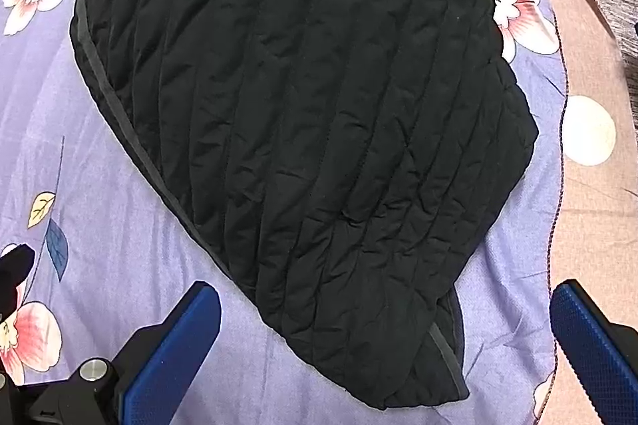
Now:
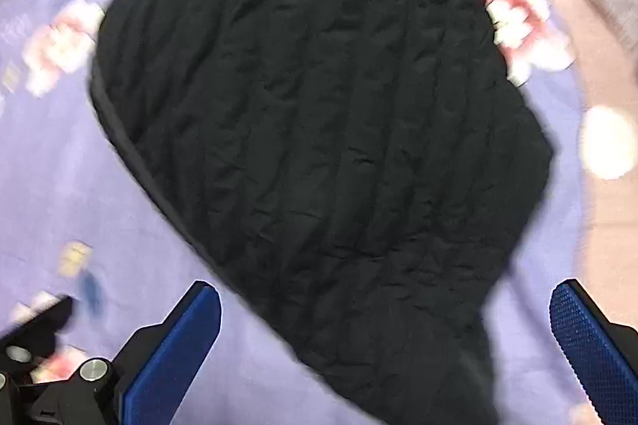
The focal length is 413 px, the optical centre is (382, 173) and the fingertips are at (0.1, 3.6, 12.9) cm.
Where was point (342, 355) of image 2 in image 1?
[315, 320]
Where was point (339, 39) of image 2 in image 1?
[343, 1]
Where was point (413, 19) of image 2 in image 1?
out of view
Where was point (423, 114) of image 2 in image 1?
[418, 85]
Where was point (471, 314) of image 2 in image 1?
[442, 287]
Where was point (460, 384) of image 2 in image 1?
[429, 357]
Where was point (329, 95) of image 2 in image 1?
[327, 57]
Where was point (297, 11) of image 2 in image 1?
out of view
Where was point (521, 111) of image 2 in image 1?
[509, 91]
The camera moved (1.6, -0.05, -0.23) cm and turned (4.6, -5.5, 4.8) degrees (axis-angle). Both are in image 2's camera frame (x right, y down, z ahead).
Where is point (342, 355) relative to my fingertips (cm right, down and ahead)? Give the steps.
Match in image 1: (315, 320)
Lens distortion: noticeable, but triangulation still works here
Without the rotation = (315, 320) rotated by (-4.6, 5.5, -4.8) degrees = (368, 361)
Shift in x = 368 − 342 = 26 px
Pixels from centre = 368 − 382 = -14 px
Depth = (focal length × move right − pixels from centre × move ahead) / shift = (413 × 1.6 − (-14) × (-0.23)) / 26 = (660.8 − 3.22) / 26 = 657.58 / 26 = 25.3 cm
Right of the camera ≈ -2.6 cm
Down from the camera ≈ 12.0 cm
Offset = (right, down, depth) − fingertips = (-2.6, 12.0, 25.3) − (0.1, 3.6, 12.9) = (-2.7, 8.4, 12.4) cm
Between the fingers? no
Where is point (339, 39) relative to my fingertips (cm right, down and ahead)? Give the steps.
Match in image 1: (343, 1)
Lens distortion: small
Without the rotation = (343, 1) rotated by (-4.6, 5.5, -4.8) degrees = (371, 42)
Shift in x = 371 − 339 = 32 px
Pixels from centre = 371 − 382 = -11 px
Depth = (focal length × move right − pixels from centre × move ahead) / shift = (413 × 1.6 − (-11) × (-0.23)) / 32 = (660.8 − 2.53) / 32 = 658.27 / 32 = 20.6 cm
Right of the camera ≈ -2.2 cm
Down from the camera ≈ -7.0 cm
Offset = (right, down, depth) − fingertips = (-2.2, -7.0, 20.6) − (0.1, 3.6, 12.9) = (-2.3, -10.6, 7.7) cm
Between the fingers? no
